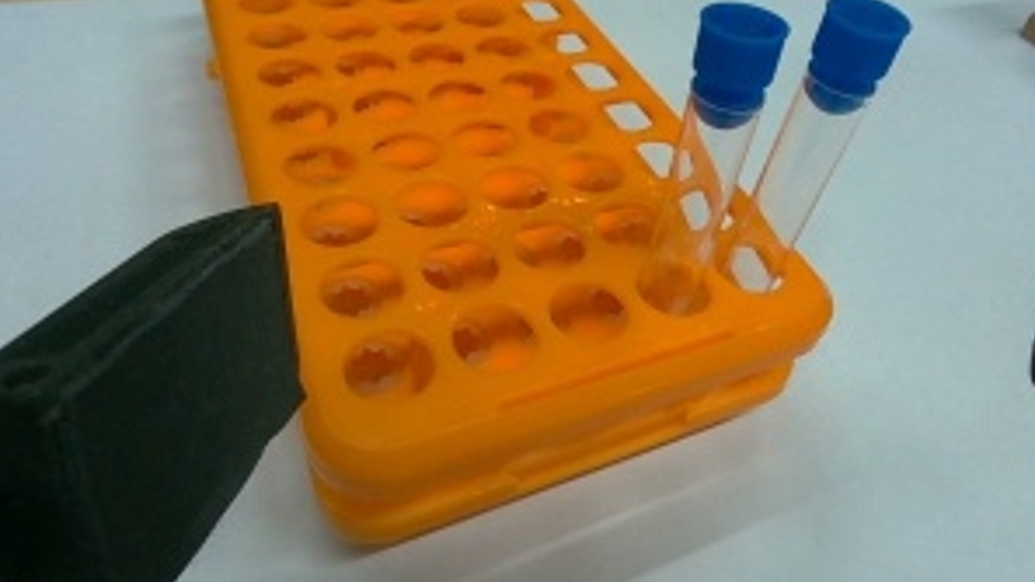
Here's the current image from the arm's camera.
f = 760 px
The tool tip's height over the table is 100 mm.
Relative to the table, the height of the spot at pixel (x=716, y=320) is 48 mm.
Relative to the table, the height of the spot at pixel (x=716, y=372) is 40 mm.
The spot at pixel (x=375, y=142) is 48 mm above the table.
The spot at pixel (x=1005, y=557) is 0 mm above the table.
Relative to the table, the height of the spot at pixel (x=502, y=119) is 48 mm.
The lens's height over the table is 179 mm.
